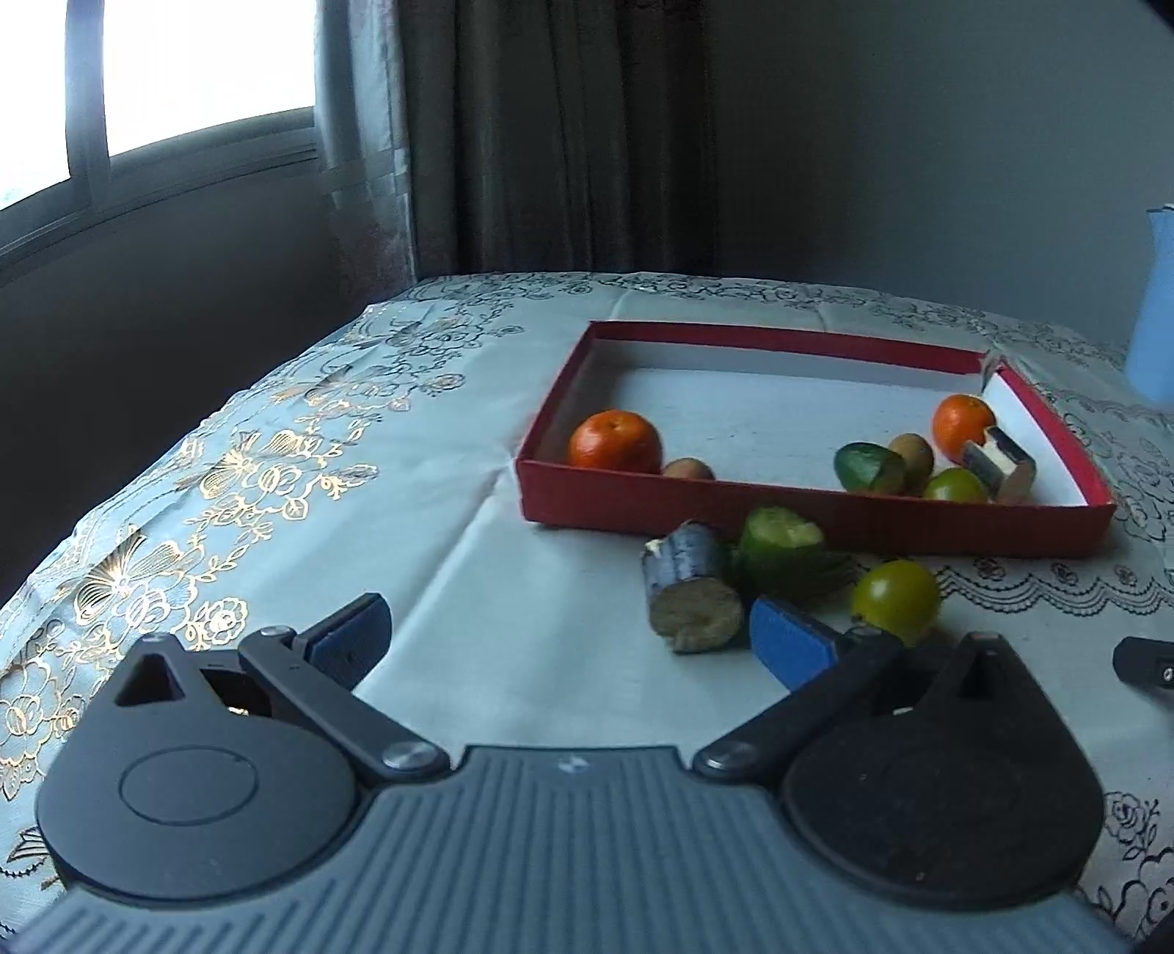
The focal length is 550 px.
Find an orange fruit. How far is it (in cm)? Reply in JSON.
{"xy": [613, 439], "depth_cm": 24.7}
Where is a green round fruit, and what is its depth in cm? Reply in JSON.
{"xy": [894, 597], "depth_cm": 16.4}
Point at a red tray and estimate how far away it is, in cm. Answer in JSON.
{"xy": [756, 402], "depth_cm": 33.7}
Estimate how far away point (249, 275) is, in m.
0.685
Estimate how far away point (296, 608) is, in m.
0.211
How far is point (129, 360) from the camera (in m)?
0.579
